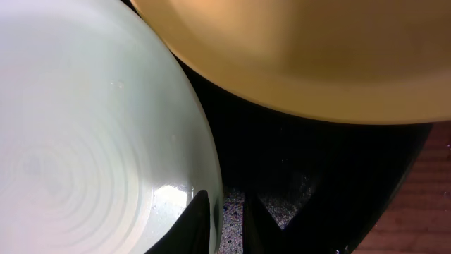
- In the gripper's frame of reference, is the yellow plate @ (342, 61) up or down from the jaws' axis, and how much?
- 0.057m up.
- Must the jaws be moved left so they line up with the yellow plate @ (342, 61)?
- No.
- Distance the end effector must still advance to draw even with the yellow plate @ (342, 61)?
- Approximately 0.019m.
